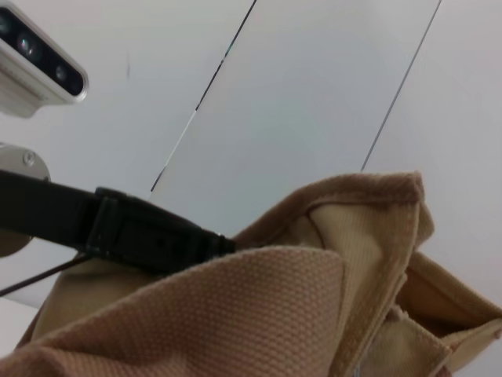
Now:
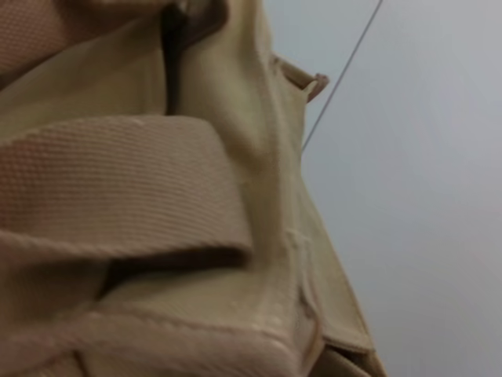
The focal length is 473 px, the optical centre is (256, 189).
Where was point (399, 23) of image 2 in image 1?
[404, 133]
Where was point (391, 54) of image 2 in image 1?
[400, 161]
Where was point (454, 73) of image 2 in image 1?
[458, 176]
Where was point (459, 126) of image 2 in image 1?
[467, 223]
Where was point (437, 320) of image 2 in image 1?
out of view
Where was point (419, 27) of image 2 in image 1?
[422, 136]
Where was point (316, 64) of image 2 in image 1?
[333, 171]
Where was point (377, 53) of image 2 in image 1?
[387, 160]
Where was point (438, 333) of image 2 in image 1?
out of view
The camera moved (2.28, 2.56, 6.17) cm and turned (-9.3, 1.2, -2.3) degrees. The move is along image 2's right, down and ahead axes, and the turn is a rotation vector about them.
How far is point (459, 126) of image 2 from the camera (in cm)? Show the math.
Same point in image 1: (467, 223)
Lens distortion: small
Corrected for the turn = (467, 223) rotated by (9.3, -1.2, 2.3) degrees = (455, 154)
Parallax in y = 154 − 126 = 28 px
Pixels from centre = 154 − 189 = -35 px
Depth = (focal length × move down − pixels from centre × move ahead) / parallax = (473 × 2.56 − (-35) × 6.17) / 28 = (1210.88 − (-215.95)) / 28 = 1426.83 / 28 = 51.0 cm
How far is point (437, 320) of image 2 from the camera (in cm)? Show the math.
Same point in image 1: out of view, so can't triangulate
Estimated depth ≈ 47.6 cm
